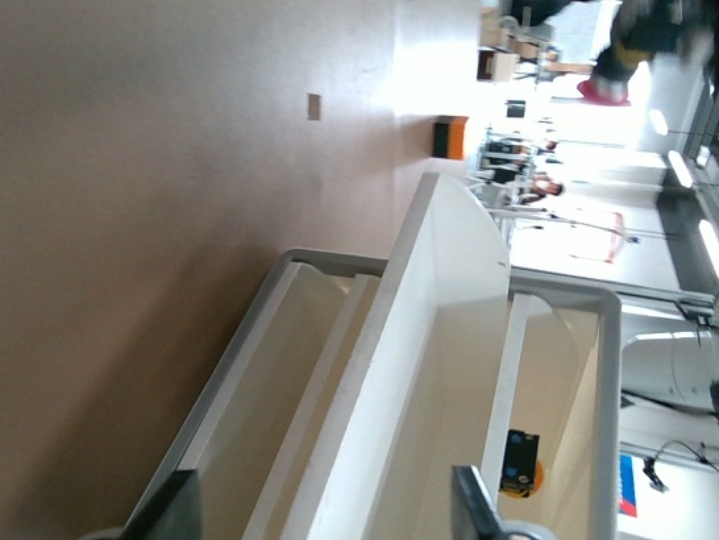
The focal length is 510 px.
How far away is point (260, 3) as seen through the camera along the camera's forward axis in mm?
393

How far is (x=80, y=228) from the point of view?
26.2 cm

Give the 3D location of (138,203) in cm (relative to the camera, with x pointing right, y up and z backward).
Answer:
(-12.9, 3.9, -29.9)

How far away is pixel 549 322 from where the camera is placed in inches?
16.09

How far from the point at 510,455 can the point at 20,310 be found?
29.2cm

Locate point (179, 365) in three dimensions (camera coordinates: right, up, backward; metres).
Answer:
(-0.126, -0.067, -0.354)

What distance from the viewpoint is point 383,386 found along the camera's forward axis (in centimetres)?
29.5

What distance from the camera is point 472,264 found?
1.206 feet

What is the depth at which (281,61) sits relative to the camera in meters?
0.433

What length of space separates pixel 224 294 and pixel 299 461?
139 millimetres

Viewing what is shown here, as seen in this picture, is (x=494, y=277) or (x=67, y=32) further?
(x=494, y=277)

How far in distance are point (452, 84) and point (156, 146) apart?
100.9cm

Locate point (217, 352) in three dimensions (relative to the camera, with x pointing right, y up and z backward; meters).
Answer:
(-0.111, -0.065, -0.399)

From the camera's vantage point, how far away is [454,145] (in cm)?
101.4

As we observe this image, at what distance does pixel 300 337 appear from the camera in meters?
0.452

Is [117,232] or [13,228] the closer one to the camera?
[13,228]

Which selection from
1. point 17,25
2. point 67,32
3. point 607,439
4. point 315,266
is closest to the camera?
point 17,25

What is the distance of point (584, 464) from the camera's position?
32.8 centimetres

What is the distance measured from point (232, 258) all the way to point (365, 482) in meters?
0.200

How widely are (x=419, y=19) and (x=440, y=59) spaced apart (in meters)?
0.213

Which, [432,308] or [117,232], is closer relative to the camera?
[117,232]

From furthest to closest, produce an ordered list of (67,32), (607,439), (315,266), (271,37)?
1. (315,266)
2. (271,37)
3. (607,439)
4. (67,32)

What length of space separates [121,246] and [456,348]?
0.259m
